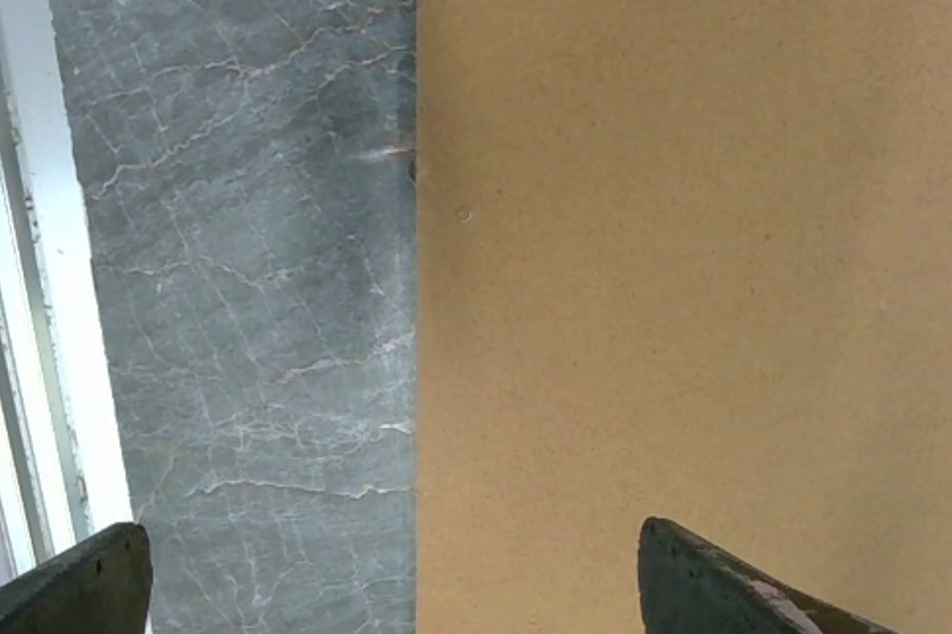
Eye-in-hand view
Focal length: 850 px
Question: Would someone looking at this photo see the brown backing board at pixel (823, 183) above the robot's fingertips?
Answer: Yes

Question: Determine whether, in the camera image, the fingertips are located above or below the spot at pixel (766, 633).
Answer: Above

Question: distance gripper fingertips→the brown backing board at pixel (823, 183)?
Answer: Approximately 0.150 m

